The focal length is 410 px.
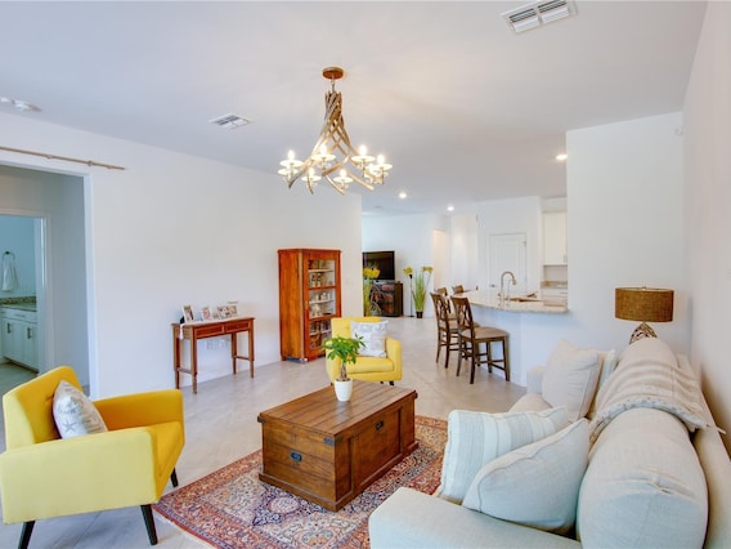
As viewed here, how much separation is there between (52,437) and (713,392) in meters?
3.36

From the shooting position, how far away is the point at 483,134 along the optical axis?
4.23m

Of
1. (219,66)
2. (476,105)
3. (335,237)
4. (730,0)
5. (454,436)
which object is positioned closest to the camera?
(454,436)

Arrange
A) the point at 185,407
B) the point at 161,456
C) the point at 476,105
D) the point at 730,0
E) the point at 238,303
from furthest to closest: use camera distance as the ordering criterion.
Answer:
the point at 238,303, the point at 185,407, the point at 476,105, the point at 161,456, the point at 730,0

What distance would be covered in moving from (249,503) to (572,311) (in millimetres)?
3570

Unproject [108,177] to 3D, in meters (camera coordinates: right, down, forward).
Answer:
(-2.66, -1.01, 4.18)

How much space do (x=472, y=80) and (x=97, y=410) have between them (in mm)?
3275

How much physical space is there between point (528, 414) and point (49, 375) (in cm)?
251

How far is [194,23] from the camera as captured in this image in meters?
2.22

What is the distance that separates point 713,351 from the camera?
2.13 metres

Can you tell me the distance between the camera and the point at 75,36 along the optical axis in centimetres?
234

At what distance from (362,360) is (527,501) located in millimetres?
2910

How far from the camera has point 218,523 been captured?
220 cm

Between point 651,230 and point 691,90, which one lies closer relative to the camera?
point 691,90

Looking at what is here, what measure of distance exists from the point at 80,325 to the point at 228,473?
363 cm

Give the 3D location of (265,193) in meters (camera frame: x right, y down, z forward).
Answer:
(-1.45, -1.16, 5.87)

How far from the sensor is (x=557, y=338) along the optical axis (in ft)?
14.5

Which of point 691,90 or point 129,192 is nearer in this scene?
point 691,90

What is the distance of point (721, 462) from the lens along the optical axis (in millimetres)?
1232

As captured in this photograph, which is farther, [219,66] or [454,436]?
[219,66]

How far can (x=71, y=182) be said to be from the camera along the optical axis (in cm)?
495

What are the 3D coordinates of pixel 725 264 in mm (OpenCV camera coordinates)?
(1570, -42, 1790)

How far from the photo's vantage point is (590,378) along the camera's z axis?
2415 millimetres
